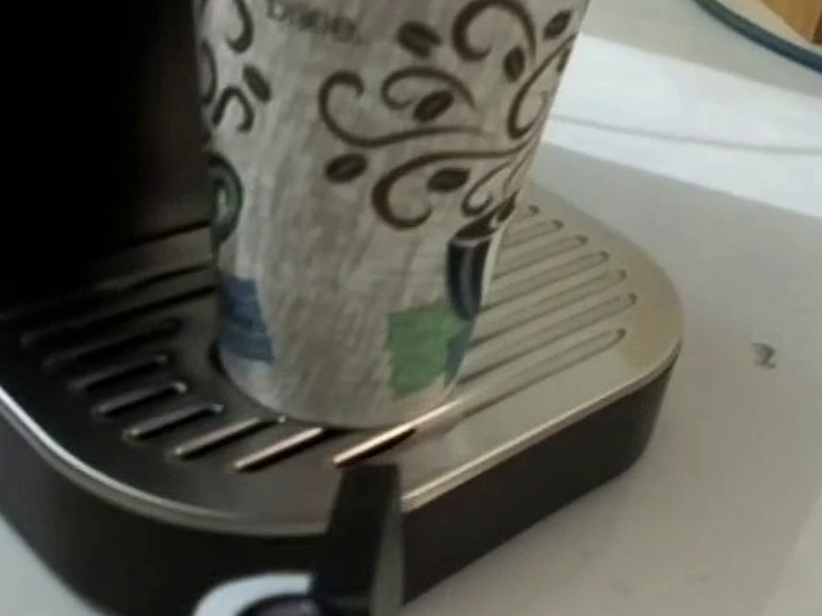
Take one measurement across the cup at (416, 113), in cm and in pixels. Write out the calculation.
Actual size ≈ 7.0 cm
Endpoints: (209, 137), (555, 98)
Size in pixels = sqrt((555 - 209)^2 + (137 - 98)^2) = 348 px
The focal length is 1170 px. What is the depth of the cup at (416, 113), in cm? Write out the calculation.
Depth = focal length * actual size / size in pixels = 1170 * 7.0 / 348 = 23.5 cm
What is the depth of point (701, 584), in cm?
31.3
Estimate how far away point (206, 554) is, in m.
0.24
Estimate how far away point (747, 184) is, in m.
0.54
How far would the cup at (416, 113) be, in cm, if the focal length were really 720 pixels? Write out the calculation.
Depth = focal length * actual size / size in pixels = 720 * 7.0 / 348 = 14.5 cm
